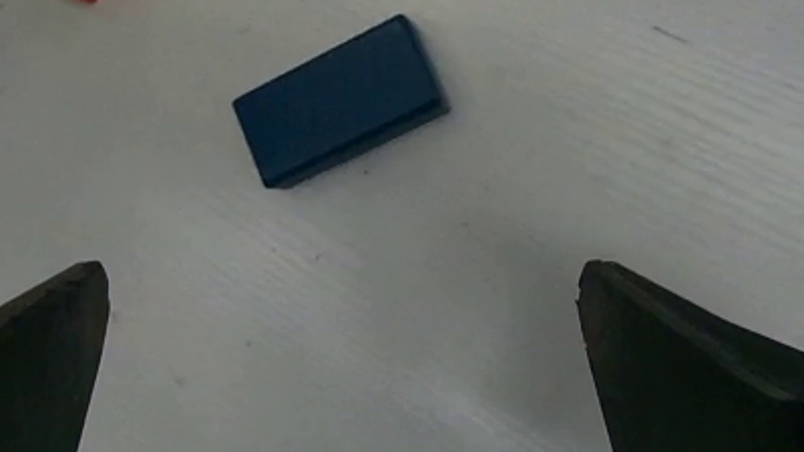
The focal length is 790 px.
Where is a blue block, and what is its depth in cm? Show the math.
Pixel: (340, 97)
Edges: (250, 147), (429, 60)
Span in pixels = sqrt((429 - 250)^2 + (147 - 60)^2) = 199 px
True span: about 5.9 cm
Distance = focal length * true span / span in pixels = 790 * 5.9 / 199 = 23.4 cm
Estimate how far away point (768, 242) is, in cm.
19.9
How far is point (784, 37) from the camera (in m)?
0.201
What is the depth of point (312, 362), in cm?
23.8
